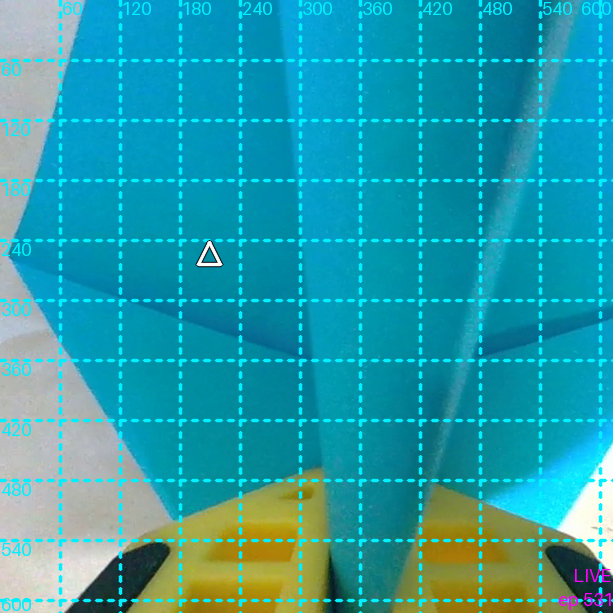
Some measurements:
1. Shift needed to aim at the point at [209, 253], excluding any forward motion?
Move 0.9 inches left and 1.8 inches up to align with the point at [209, 253].
